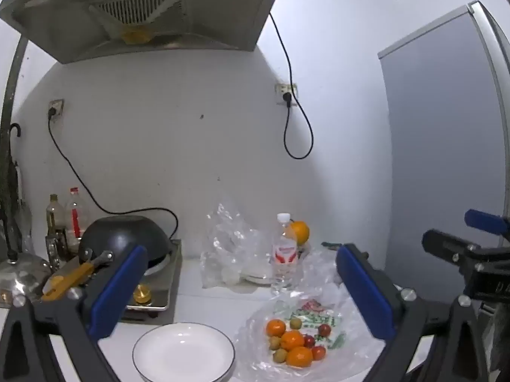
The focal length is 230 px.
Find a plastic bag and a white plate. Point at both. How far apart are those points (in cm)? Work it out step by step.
Plastic bag: at (236, 252), depth: about 55.8 cm
White plate: at (177, 357), depth: about 31.0 cm
Offset across the image: about 17.0 cm
Depth offset = 55.8 - 31.0 = 24.8 cm
Straight-line distance = sqrt(offset across the image^2 + depth offset^2) = sqrt(17.0^2 + 24.8^2) = 30.1 cm
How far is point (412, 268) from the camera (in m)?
0.596
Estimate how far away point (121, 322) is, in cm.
39.9
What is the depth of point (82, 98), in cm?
76.0
